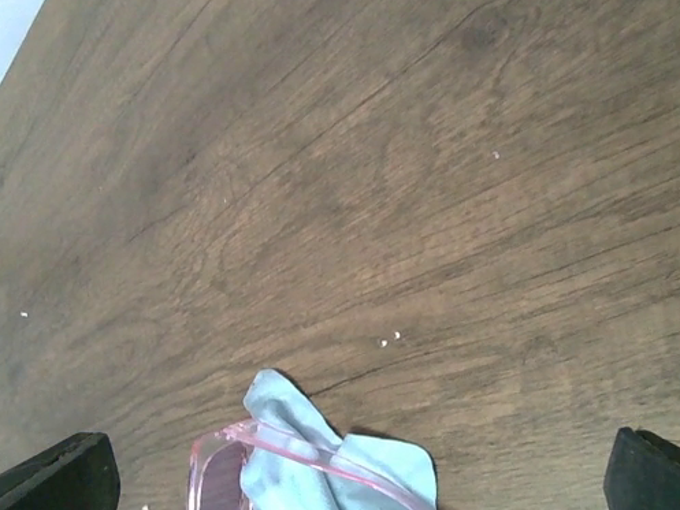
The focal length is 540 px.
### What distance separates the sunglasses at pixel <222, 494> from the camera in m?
0.259 m

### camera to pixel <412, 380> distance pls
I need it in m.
0.216 m

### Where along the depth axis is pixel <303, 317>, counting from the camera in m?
0.258 m

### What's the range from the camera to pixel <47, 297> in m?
0.464 m

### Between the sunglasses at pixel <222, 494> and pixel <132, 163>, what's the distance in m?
0.227 m

